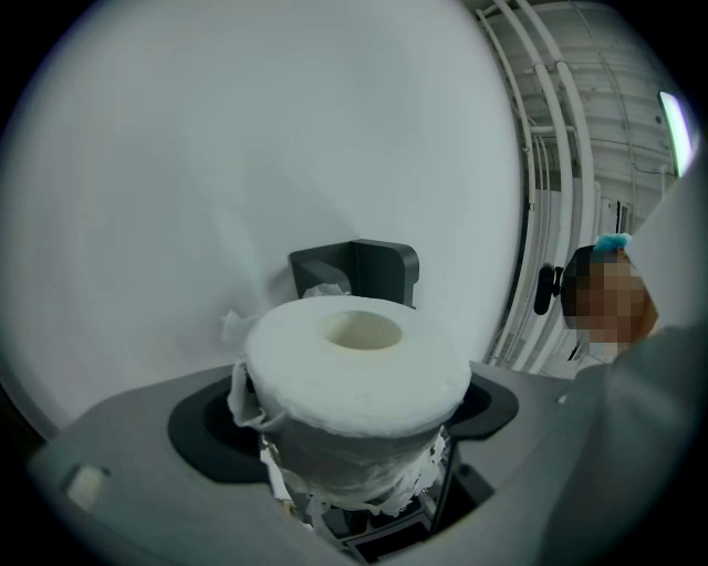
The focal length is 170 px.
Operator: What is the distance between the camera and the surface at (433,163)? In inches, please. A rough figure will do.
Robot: 10 in
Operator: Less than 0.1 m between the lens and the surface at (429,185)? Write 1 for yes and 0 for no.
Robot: 0
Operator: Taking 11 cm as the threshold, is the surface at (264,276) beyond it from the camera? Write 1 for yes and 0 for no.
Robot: 1
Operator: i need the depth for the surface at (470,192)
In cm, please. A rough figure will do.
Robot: 36 cm
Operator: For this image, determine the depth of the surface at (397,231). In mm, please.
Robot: 252 mm
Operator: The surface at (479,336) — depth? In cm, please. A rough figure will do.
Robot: 81 cm
